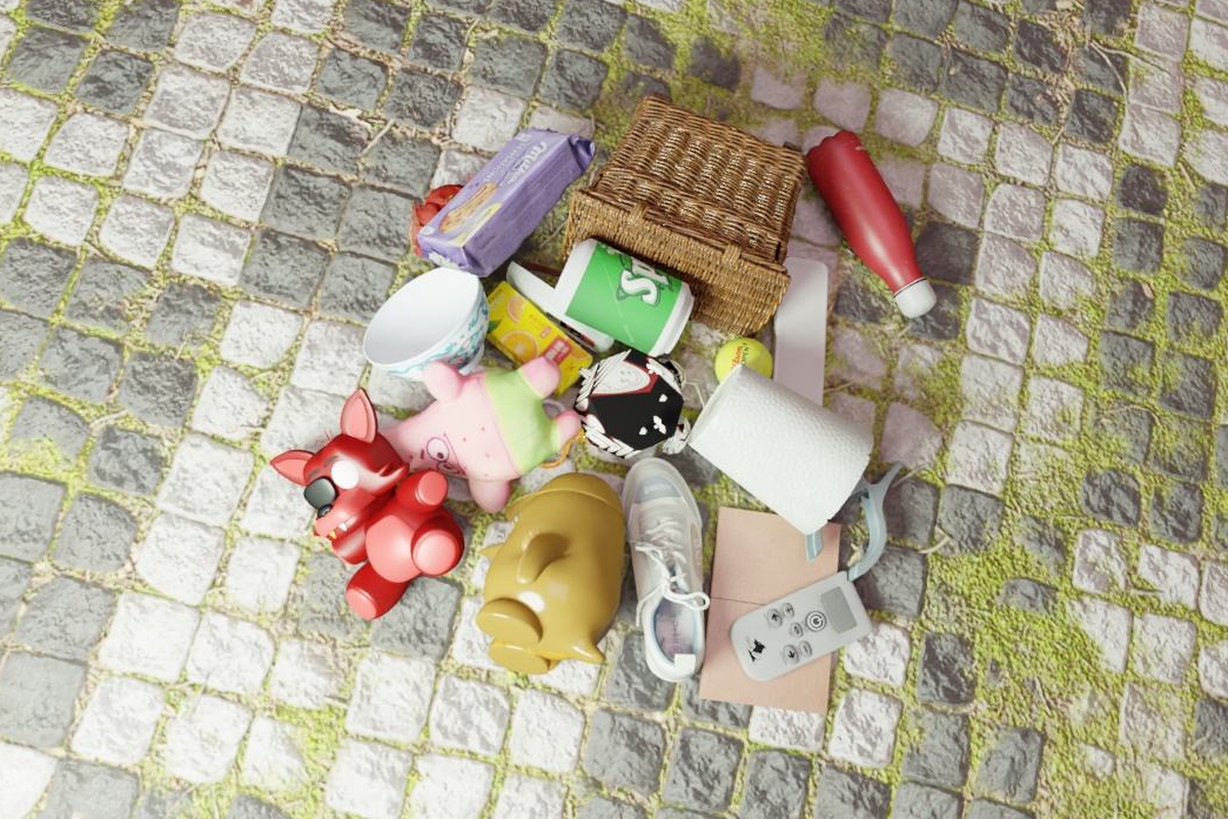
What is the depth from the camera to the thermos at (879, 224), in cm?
129.4
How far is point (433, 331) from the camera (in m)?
1.117
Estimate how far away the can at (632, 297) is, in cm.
116.6
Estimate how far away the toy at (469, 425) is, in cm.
113.4
